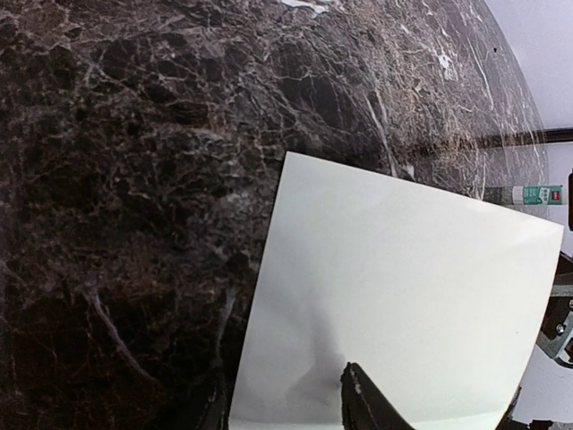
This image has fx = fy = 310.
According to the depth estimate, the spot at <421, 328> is 0.094 m from the camera.
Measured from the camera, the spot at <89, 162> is 0.072 m away.
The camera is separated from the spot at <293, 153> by 0.109 m.
